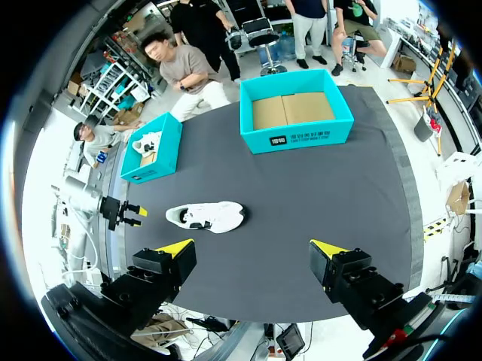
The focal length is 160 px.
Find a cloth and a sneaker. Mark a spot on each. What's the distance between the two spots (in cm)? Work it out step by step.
Cloth: at (301, 196), depth ≈ 51.7 cm
Sneaker: at (205, 216), depth ≈ 51.7 cm
Gap across the image ≈ 33.2 cm
Depth gap = 51.7 - 51.7 = 0.0 cm
Distance = √(gap across the image² + depth gap²) = √(33.2² + 0.0²) = 33.2 cm
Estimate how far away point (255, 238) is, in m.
0.52
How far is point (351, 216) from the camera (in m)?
0.45
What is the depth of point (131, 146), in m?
0.76
